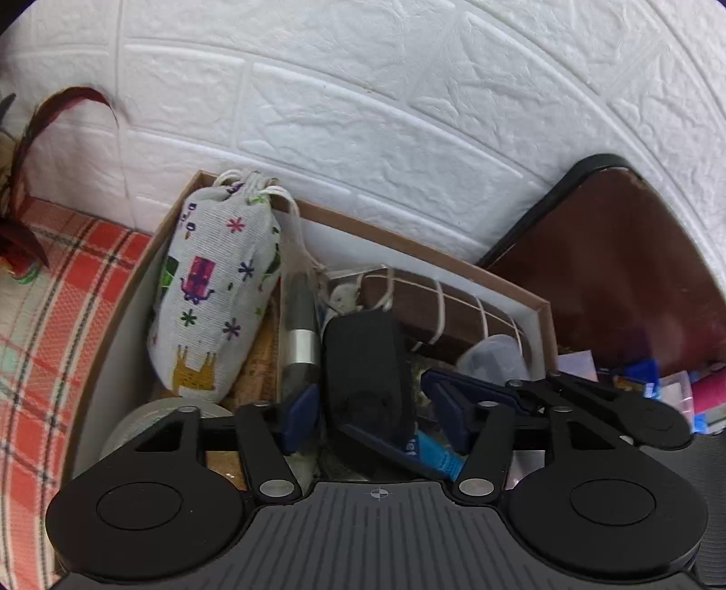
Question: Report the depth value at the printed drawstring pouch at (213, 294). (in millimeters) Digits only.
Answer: 161

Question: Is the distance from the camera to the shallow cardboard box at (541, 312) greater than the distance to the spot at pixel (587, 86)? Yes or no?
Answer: Yes.

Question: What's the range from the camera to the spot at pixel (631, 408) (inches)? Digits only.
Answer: 4.7

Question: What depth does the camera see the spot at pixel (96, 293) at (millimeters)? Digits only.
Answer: 229

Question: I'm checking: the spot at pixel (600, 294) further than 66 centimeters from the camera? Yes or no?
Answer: No.

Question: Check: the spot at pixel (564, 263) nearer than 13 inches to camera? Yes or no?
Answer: Yes.

